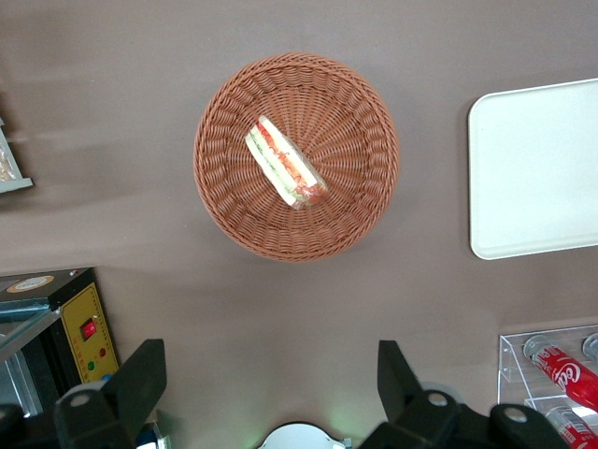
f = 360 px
How far away from the viewer does the sandwich near (283, 164) sit?
Answer: 0.47 m
Given the point at (311, 176) and the point at (491, 155), return the one closer to the camera.
Answer: The point at (311, 176)
The point at (491, 155) and the point at (561, 145): distance?
Answer: 0.11 m
Tell me whether the point at (174, 353) is closer to the camera than the point at (203, 152). Reply YES or NO.
Answer: NO
how far away is the basket near (224, 179) from the camera in this shot
Answer: 0.56 m
Where along the depth axis is the point at (551, 113), counting from the camera?
Answer: 0.55 m
Say whether the point at (242, 165) is located less than 0.4 m from the camera that shot this. Reply YES or NO.
Answer: NO
What distance separates the point at (561, 145) from the camera?
Answer: 0.56 m
